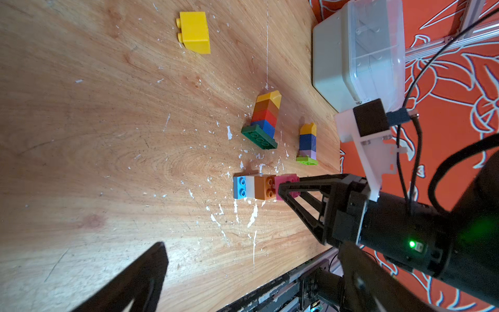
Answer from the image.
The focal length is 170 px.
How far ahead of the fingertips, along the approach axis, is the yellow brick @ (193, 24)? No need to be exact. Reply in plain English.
7 inches or so.
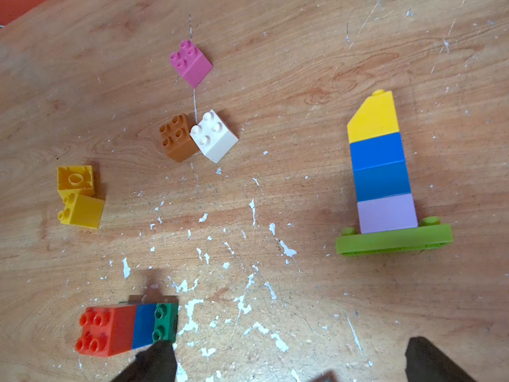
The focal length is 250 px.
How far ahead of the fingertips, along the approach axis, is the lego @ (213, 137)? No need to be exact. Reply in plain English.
7 inches or so.
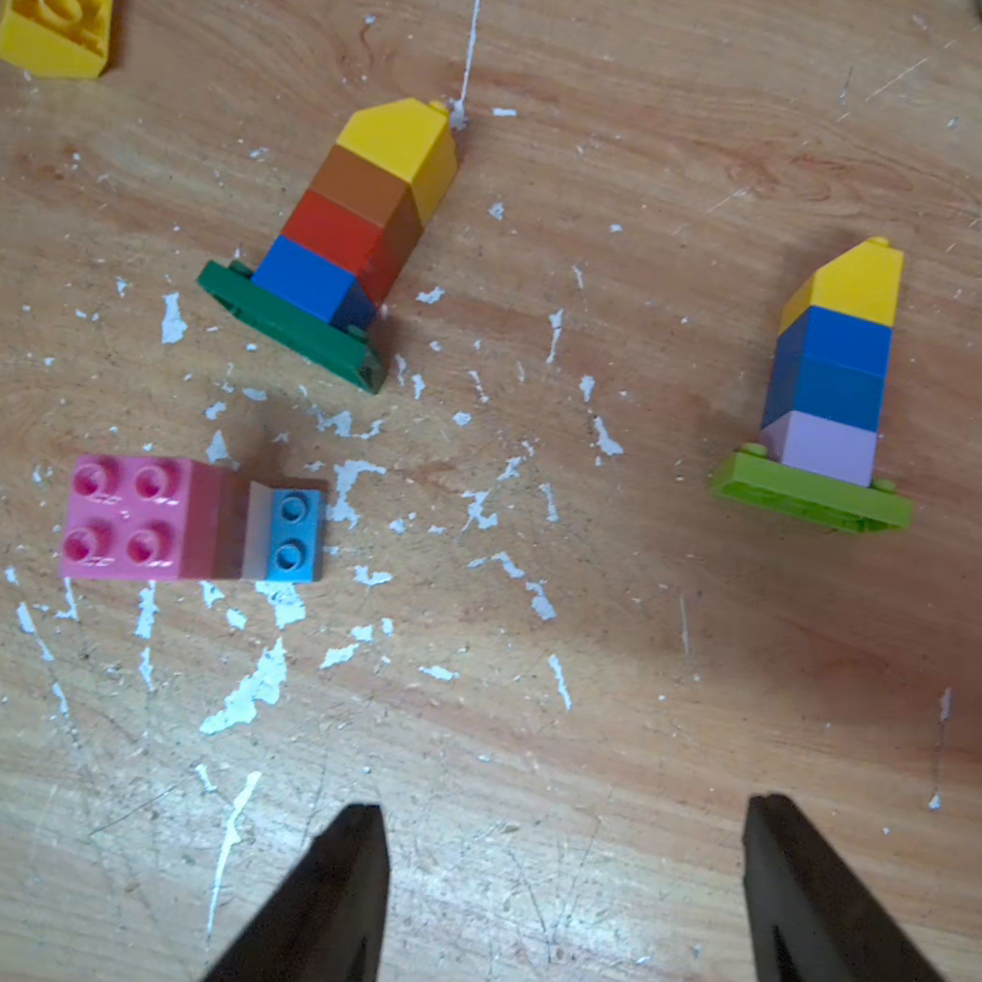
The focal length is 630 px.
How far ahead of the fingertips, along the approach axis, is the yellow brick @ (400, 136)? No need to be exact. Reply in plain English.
8 inches or so.
